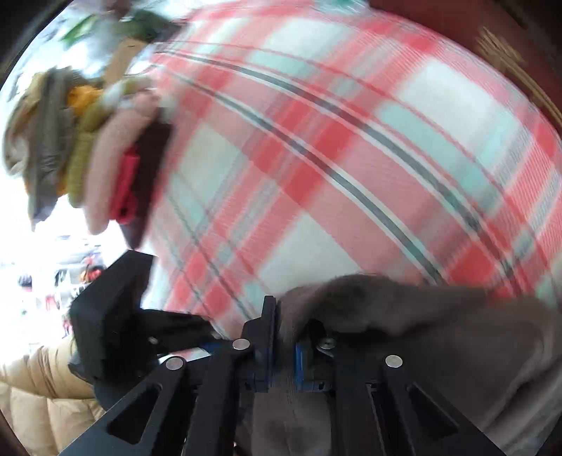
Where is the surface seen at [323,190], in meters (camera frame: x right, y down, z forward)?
(0.034, -0.043, 0.172)

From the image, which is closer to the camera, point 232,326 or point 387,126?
point 387,126

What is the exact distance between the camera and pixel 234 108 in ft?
0.721

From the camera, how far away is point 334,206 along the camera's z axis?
0.168 meters

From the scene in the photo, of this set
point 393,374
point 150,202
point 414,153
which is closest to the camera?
point 393,374

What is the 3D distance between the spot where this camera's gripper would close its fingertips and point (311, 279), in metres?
0.053

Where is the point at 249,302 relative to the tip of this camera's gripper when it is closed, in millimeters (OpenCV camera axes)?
(-33, 24, 79)

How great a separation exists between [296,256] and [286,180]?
67 mm

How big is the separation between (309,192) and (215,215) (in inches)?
4.35

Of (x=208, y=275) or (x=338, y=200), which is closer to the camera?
(x=338, y=200)

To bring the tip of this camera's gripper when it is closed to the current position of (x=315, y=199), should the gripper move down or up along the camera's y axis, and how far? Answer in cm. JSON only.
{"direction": "up", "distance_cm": 7.2}

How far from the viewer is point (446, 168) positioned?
12.4 centimetres

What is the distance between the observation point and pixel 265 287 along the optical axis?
0.651 ft

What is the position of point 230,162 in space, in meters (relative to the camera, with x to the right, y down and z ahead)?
(-0.055, -0.087, 0.219)

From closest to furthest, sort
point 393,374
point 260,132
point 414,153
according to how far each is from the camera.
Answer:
point 393,374 < point 414,153 < point 260,132

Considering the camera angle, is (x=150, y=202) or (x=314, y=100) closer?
(x=314, y=100)

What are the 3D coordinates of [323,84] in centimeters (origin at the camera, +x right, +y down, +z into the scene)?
(4.1, -15.4, 16.8)

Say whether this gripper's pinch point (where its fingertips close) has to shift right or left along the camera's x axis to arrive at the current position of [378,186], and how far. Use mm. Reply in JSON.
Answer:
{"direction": "right", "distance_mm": 74}

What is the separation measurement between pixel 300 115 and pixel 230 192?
106mm

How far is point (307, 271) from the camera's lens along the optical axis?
17.8 cm

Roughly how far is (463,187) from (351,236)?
102mm

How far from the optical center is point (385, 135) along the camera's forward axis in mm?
146

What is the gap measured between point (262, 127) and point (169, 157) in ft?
0.562

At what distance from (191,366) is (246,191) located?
0.171m

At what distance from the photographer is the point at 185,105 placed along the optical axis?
269 millimetres

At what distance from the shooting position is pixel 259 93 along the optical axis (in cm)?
20.3

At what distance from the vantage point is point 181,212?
0.855 ft
